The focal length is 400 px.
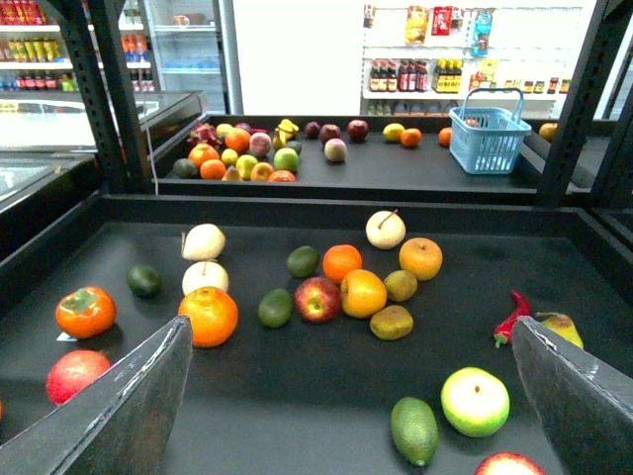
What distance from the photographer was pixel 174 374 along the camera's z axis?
8.9cm

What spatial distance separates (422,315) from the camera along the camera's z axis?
0.720m

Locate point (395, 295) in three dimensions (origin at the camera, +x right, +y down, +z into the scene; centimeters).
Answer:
(14.5, 9.8, 72.9)

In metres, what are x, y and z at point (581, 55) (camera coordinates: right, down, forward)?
(0.544, -0.384, 0.803)

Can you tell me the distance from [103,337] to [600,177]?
3.732 feet

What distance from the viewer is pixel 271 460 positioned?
1.617 feet

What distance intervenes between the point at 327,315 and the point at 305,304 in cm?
4.4

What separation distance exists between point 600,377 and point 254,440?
51.9 centimetres

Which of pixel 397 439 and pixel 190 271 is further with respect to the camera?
pixel 190 271

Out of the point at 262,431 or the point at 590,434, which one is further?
the point at 262,431

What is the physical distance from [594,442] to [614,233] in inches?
39.04

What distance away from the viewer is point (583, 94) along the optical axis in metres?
0.823

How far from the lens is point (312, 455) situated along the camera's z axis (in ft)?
1.627

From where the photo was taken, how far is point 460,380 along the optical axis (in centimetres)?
52.0

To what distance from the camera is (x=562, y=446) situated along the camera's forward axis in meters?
0.083

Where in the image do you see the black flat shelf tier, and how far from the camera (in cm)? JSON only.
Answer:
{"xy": [326, 397], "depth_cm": 57.2}

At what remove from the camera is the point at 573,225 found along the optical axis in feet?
3.020
